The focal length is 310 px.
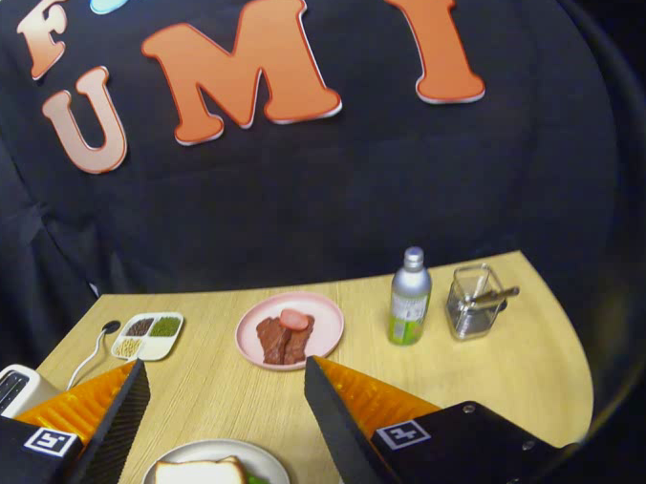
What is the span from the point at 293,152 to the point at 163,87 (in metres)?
0.32

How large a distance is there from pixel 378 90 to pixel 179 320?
66.1cm

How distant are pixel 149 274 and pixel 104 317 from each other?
26.4cm

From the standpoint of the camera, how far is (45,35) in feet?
1.30

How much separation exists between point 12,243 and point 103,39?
0.81 m

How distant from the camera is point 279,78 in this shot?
503mm

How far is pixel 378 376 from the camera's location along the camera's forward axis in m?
0.44

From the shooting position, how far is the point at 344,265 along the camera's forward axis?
2.399ft

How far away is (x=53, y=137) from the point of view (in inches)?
23.52

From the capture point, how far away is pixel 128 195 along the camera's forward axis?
700mm

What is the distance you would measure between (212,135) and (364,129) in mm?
306

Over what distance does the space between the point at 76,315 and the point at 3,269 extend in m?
0.34

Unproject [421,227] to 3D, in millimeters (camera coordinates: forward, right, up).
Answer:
(656, 217, 33)

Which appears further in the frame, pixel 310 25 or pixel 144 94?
pixel 144 94

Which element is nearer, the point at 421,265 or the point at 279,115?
the point at 421,265

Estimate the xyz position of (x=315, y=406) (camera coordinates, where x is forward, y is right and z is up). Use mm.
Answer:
(127, 3, -86)

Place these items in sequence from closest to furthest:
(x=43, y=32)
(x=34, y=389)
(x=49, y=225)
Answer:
1. (x=34, y=389)
2. (x=43, y=32)
3. (x=49, y=225)

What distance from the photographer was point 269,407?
405mm

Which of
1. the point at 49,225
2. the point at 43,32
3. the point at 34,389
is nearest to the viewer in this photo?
the point at 34,389

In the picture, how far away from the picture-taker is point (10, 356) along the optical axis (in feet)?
1.87

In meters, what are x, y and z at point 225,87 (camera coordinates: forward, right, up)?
(0.515, -0.167, 0.345)

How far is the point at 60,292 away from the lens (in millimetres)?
794

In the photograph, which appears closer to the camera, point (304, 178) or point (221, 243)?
point (304, 178)
